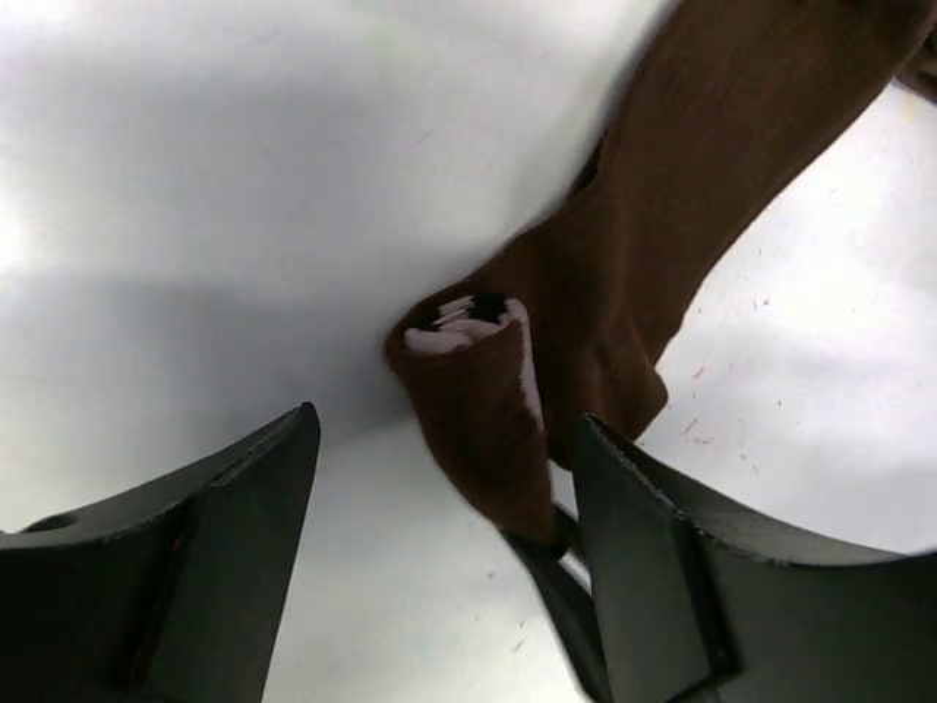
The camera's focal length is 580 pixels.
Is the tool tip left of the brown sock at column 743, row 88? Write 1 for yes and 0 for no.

1

